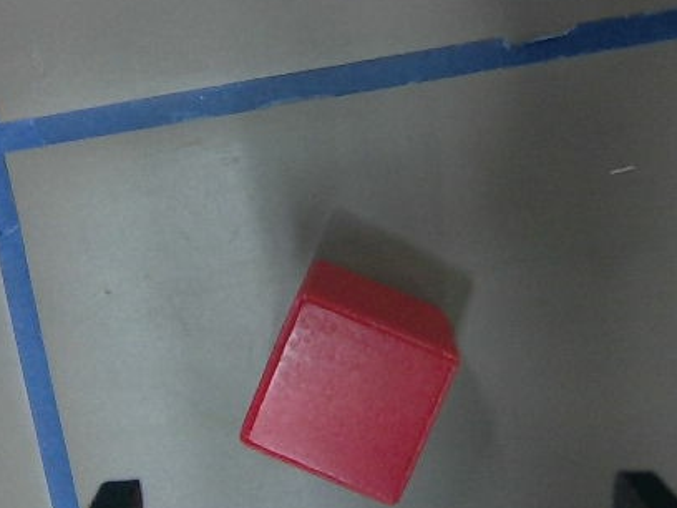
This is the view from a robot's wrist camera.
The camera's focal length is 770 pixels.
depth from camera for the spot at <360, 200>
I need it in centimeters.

25.4 centimeters

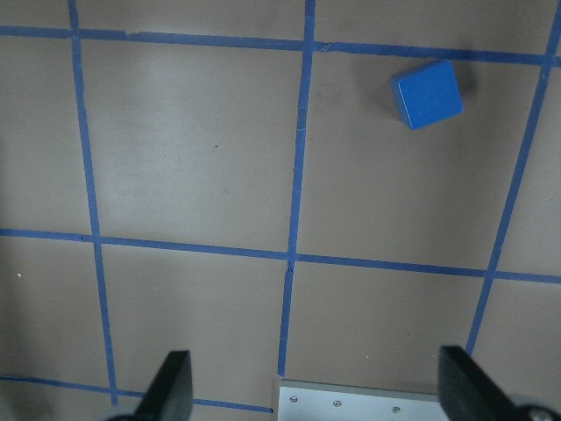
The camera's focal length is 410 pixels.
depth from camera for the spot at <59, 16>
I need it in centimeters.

42.3 centimeters

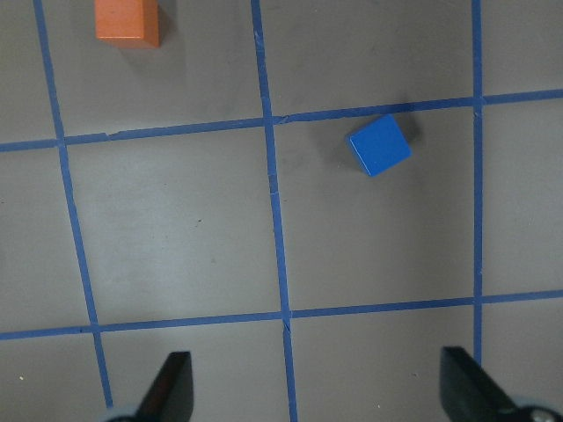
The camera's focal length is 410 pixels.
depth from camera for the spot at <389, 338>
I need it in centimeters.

51.8 centimeters

